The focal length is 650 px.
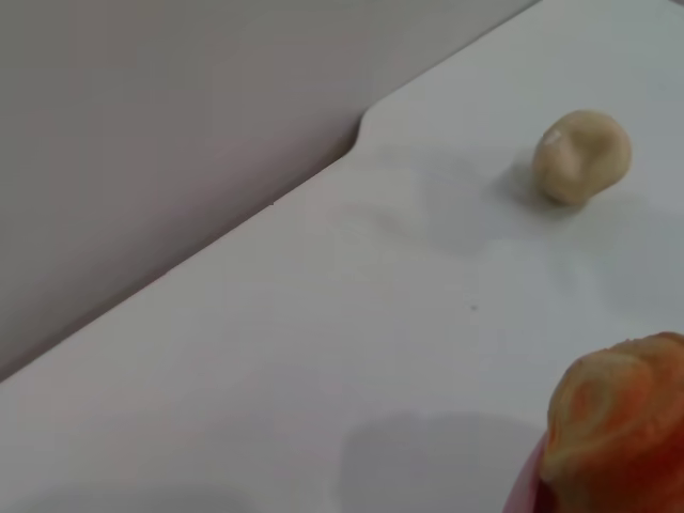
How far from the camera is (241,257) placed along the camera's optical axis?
1.244 feet

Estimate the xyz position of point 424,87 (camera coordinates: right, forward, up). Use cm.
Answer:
(7.1, 51.2, 13.5)

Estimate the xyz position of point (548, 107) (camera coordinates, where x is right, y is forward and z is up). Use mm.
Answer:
(166, 508, 118)

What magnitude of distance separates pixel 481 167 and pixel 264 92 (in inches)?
6.41

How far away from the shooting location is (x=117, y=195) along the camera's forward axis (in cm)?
33.6

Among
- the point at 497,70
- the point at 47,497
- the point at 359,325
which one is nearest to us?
the point at 47,497

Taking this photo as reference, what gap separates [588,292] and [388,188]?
0.139 metres

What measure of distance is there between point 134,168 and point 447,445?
20.8 centimetres

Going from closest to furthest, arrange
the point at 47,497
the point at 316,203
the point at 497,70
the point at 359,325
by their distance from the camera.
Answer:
the point at 47,497, the point at 359,325, the point at 316,203, the point at 497,70

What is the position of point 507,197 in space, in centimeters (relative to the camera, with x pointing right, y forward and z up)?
(11.5, 43.4, 4.1)

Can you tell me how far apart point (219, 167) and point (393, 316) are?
5.36 inches

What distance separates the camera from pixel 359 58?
1.448ft

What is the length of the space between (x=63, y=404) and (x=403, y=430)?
16.2 centimetres

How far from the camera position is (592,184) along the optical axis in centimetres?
41.5

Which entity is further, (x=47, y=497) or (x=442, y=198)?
(x=442, y=198)

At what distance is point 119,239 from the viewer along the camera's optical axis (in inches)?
13.98

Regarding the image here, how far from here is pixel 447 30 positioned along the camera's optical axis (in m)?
0.518

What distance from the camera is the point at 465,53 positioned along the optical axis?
549 millimetres

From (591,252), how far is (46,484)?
12.80 inches

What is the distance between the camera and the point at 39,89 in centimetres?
26.8

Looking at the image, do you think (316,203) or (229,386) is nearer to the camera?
(229,386)

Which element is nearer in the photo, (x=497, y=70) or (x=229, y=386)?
(x=229, y=386)

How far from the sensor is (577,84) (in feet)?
1.748
